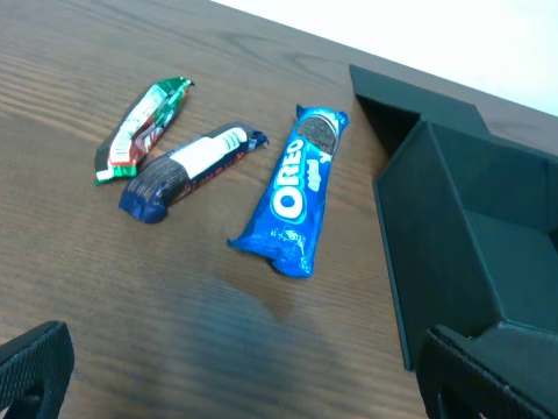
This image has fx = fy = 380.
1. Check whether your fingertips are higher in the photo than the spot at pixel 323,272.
No.
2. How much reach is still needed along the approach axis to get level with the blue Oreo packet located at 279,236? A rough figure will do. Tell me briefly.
Still 0.14 metres.
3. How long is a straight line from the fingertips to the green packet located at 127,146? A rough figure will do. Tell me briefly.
Something like 0.21 metres.
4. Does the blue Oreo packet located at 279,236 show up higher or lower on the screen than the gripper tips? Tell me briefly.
The blue Oreo packet located at 279,236 is higher in the photo.
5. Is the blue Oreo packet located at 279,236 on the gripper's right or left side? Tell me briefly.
From what I can see, right.
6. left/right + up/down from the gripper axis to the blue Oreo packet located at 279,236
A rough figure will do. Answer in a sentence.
Move the gripper 0.02 metres right and 0.05 metres down.
